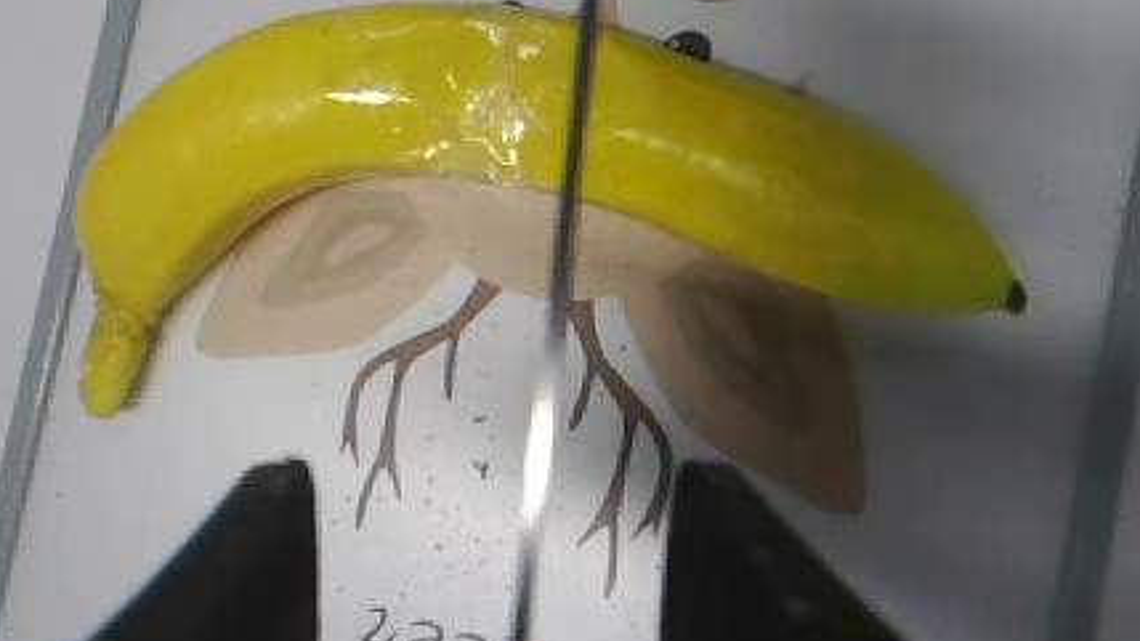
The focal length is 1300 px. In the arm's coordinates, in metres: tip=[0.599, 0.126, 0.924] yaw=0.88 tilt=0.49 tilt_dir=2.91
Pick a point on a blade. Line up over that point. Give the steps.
Blade: at (572, 150)
Going straight down, the gripper lands at: (654, 436)
Error right in the image ≈ -0.013 m
Error up in the image ≈ 0.055 m
Image right, in the arm's axes = (cos(yaw), sin(yaw)) = (cos(0.88), sin(0.88)) = (0.637, 0.771)
Image up, in the arm's axes = (-sin(yaw), cos(yaw)) = (-0.771, 0.637)
Move = error right × image right + error up × image up = -0.013 × (0.637, 0.771) + 0.055 × (-0.771, 0.637) = (-0.051, 0.025) m
New position = tip + move = (0.599, 0.126) + (-0.051, 0.025) = (0.548, 0.151) m
Length of the move = √((-0.051)² + 0.025²) = 0.057 m
Already lined up (within 0.02 m)? 0.057 ≥ 0.02, so no
